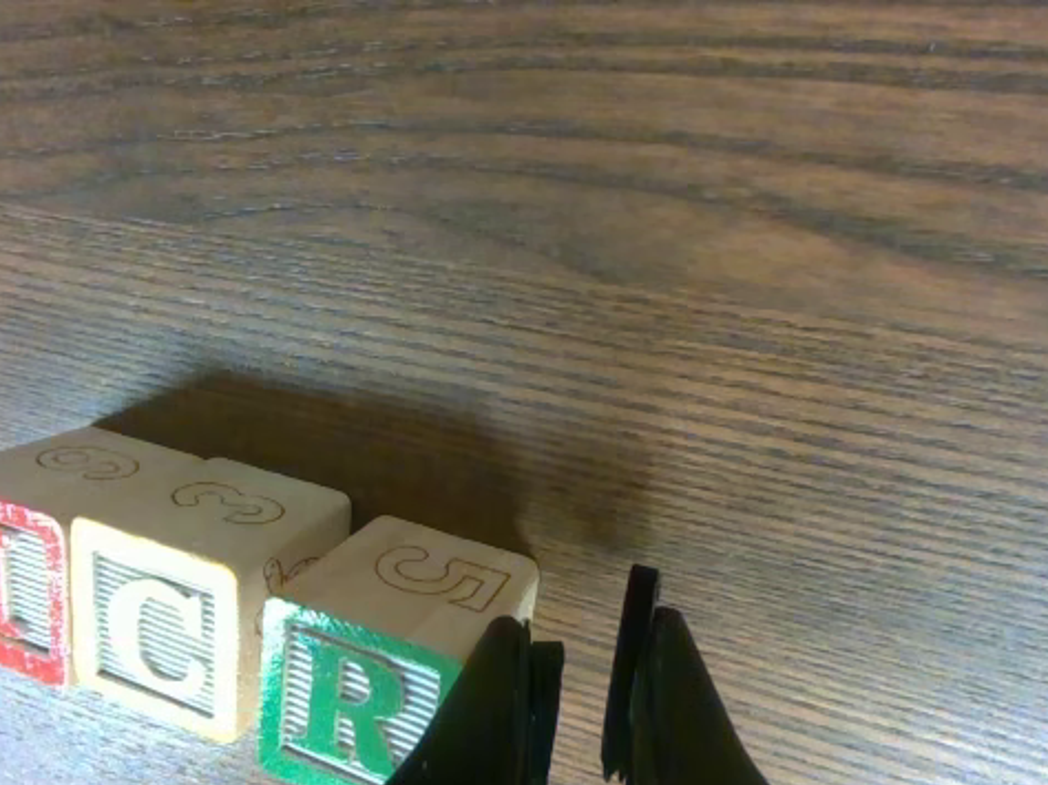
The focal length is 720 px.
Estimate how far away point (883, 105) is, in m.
0.088
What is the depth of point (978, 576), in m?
0.097
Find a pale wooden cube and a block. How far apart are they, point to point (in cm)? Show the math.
Pale wooden cube: pixel (3, 500), depth ≈ 10.7 cm
Block: pixel (189, 549), depth ≈ 9.9 cm
Gap across the image ≈ 3.2 cm
Depth gap = 10.7 - 9.9 = 0.8 cm
Straight-line distance = √(gap across the image² + depth gap²) = √(3.2² + 0.8²) = 3.3 cm
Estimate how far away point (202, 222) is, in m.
0.121
